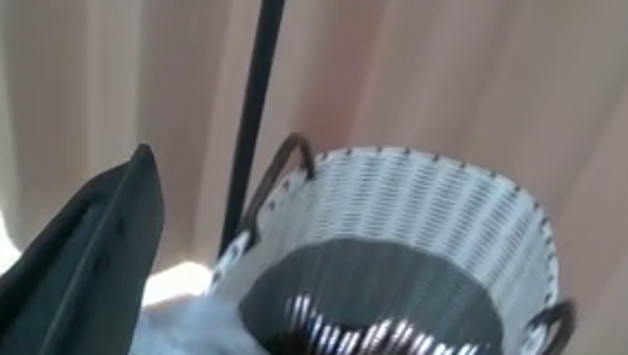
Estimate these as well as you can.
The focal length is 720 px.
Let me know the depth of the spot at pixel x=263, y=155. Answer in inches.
41.5 inches.
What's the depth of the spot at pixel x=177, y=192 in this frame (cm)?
113.2 centimetres.
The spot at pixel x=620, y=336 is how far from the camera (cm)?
117.1 centimetres.
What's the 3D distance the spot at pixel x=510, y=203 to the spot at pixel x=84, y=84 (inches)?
24.2 inches.
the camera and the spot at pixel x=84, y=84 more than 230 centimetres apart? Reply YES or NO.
NO.
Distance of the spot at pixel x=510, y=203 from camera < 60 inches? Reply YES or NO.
YES.
